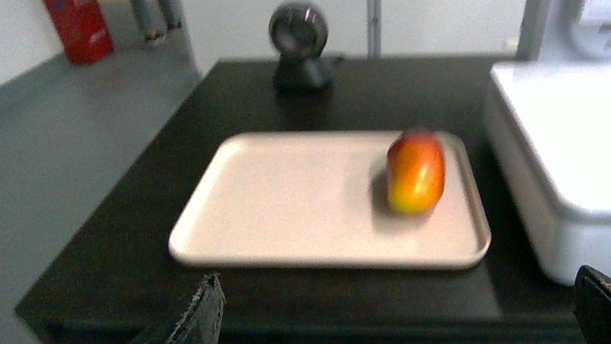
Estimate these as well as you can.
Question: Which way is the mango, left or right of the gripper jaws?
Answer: right

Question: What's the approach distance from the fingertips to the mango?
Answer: ~298mm

